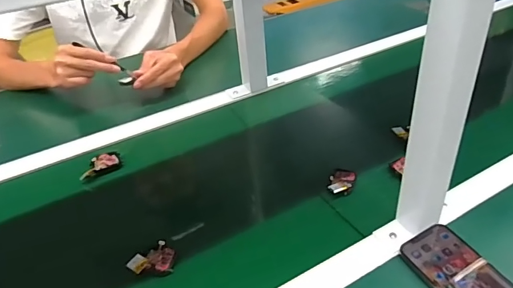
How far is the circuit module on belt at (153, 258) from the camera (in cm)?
52.5
